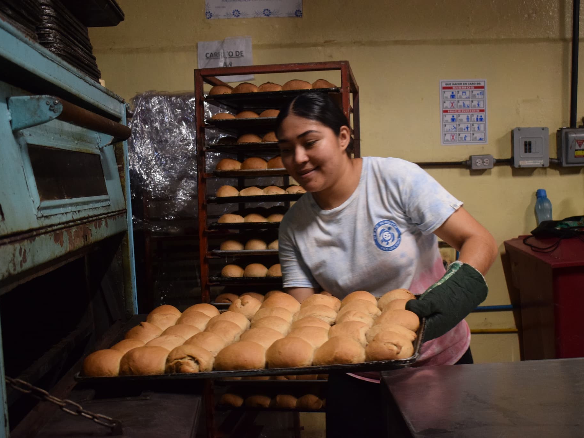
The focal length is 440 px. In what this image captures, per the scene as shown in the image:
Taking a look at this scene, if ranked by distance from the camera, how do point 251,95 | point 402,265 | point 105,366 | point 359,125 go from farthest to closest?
point 359,125, point 251,95, point 402,265, point 105,366

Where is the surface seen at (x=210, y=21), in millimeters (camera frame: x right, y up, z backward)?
(-596, 1455, -3268)

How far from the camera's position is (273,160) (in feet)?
8.62

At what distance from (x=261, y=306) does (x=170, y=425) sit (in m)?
0.61

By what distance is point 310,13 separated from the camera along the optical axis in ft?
10.6

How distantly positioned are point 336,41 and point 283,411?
2517mm

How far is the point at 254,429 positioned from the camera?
2787 mm

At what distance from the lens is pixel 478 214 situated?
330 cm

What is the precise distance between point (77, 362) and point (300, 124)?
1.09m

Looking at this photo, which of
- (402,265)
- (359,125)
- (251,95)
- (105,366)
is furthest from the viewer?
(359,125)

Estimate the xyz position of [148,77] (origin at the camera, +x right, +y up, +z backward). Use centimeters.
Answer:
(-106, 105, -330)

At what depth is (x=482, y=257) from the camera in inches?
54.0

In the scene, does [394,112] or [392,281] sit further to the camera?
[394,112]

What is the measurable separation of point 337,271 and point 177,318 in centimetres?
60

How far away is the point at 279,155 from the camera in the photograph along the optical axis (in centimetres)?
261

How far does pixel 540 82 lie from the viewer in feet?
10.6

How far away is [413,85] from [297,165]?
6.84 ft

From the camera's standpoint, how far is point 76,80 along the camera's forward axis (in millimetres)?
1296

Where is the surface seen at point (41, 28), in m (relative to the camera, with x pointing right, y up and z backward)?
(-0.75, 0.58, -1.35)

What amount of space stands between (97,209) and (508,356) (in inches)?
124

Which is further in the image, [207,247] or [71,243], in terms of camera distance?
[207,247]

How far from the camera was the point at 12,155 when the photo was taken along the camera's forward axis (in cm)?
94

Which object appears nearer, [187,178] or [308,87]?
[308,87]
